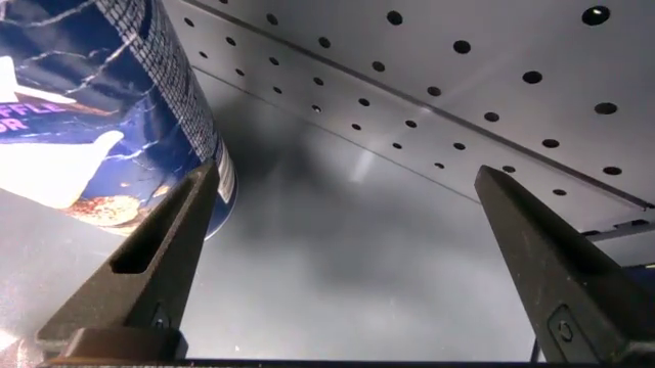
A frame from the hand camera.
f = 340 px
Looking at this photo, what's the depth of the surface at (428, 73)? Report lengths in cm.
13.7 centimeters.
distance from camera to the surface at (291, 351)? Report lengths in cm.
17.3 centimeters.
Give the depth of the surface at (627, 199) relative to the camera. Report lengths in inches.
5.8 inches.
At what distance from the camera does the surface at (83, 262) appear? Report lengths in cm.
18.0 centimeters.
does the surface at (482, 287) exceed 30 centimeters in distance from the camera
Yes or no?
No.
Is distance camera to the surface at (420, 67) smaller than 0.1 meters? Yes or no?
No.
